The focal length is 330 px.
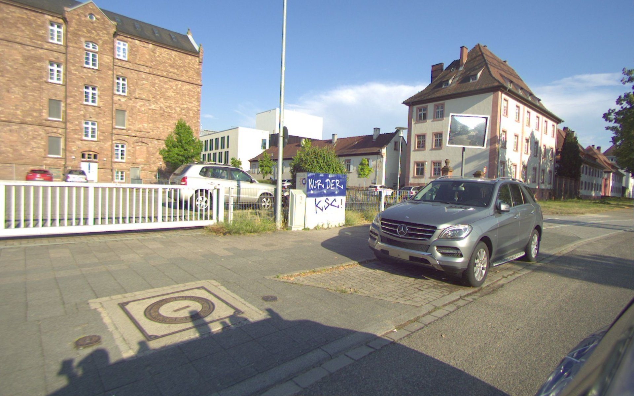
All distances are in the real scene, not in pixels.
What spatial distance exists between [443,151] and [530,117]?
12.2 m

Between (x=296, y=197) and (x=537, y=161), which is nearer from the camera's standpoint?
(x=296, y=197)

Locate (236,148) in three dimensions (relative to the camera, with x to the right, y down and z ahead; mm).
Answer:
(-18382, -10628, 78870)

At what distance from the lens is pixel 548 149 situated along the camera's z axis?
149 feet

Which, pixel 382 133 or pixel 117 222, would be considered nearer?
pixel 117 222

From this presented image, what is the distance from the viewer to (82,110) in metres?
35.7

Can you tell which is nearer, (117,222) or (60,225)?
(60,225)

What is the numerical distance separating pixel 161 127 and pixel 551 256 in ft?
141

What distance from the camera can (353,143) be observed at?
51488mm

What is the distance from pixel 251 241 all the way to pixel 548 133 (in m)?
51.3

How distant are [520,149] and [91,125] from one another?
54.3m

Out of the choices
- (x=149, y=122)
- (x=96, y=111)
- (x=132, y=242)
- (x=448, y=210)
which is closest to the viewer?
(x=448, y=210)

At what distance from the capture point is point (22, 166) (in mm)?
33308

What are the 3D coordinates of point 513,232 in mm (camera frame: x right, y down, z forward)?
(3633, 673, 5937)

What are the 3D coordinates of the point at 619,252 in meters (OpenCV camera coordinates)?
(7.73, 1.42, 8.26)

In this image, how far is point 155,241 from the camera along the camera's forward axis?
6.81 m

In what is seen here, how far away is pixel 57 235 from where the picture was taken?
6.82 m

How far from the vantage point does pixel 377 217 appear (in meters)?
6.34

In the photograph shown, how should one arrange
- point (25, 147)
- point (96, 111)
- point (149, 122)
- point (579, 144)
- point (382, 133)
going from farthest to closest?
1. point (579, 144)
2. point (382, 133)
3. point (149, 122)
4. point (96, 111)
5. point (25, 147)

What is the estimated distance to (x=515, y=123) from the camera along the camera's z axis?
121 feet

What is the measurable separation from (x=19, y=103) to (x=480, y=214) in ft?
142

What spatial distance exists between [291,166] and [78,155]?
107 feet

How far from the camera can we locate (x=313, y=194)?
380 inches
